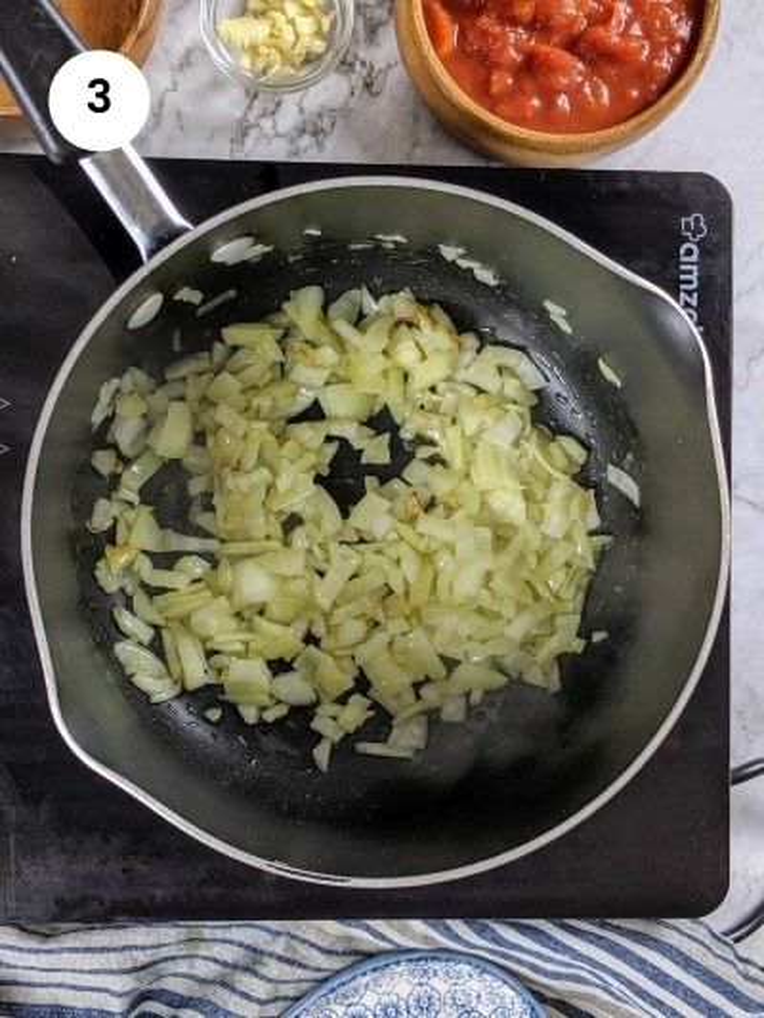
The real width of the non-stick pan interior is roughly 0.217 m.
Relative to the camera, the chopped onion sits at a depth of 0.706 m.
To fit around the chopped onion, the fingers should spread 0.171 m.
